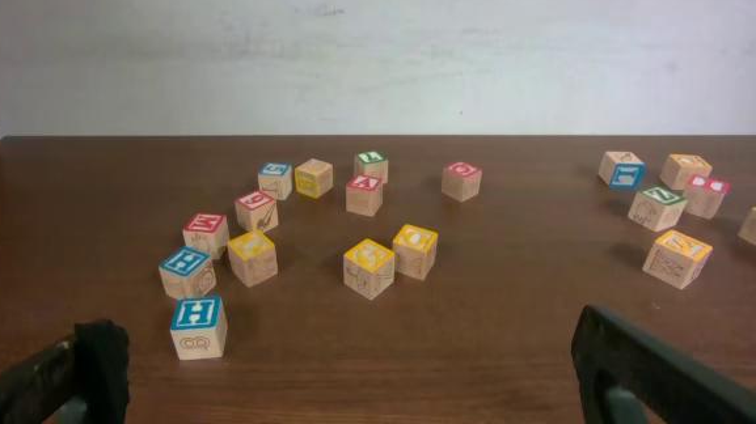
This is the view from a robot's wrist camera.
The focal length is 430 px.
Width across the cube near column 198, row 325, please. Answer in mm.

about 36 millimetres

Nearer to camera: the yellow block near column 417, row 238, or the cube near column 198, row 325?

the cube

